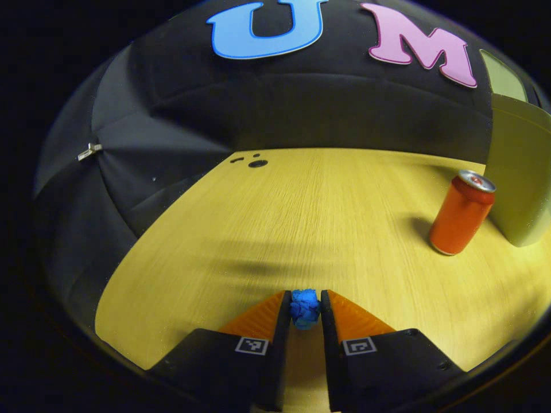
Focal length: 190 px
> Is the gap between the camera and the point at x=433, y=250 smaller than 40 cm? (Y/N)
Y
